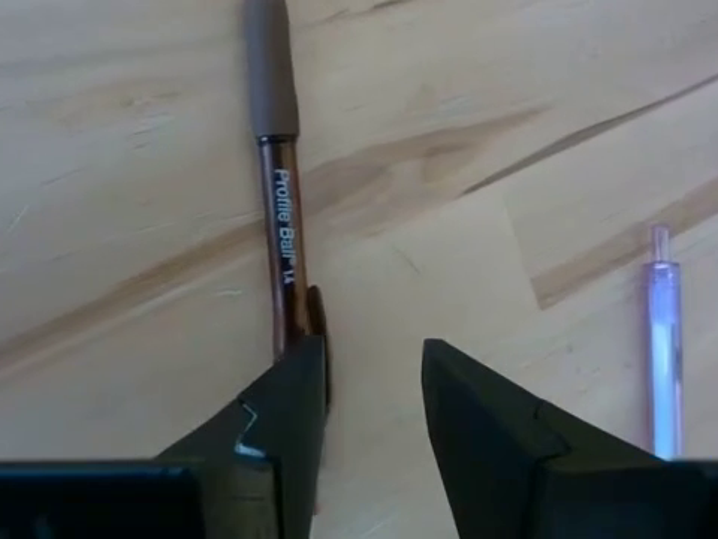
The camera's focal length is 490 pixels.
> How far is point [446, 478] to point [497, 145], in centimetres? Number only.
9.7
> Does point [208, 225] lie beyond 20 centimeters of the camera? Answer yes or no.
No.
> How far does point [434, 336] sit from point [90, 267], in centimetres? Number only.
9.4
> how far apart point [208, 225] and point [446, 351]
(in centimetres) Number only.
6.5
